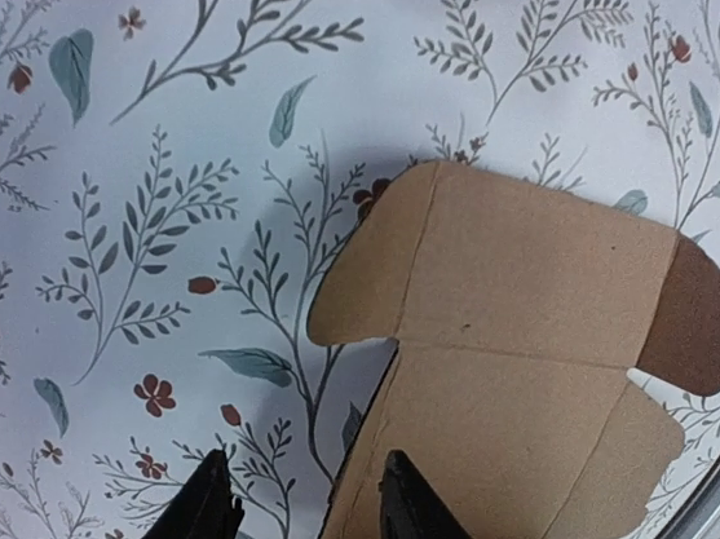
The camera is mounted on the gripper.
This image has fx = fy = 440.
[request] Can you tell me which way the gripper should slide sideways to avoid the flowered table cover @ (149,136)?
[reply] Right
[request] Should the robot move its gripper left or right to get away from the paper box @ (522,294)?
[reply] Left
[request] Which vertical direction in the frame gets the flowered table cover @ (149,136) over to the paper box @ (522,294)?
[reply] Down
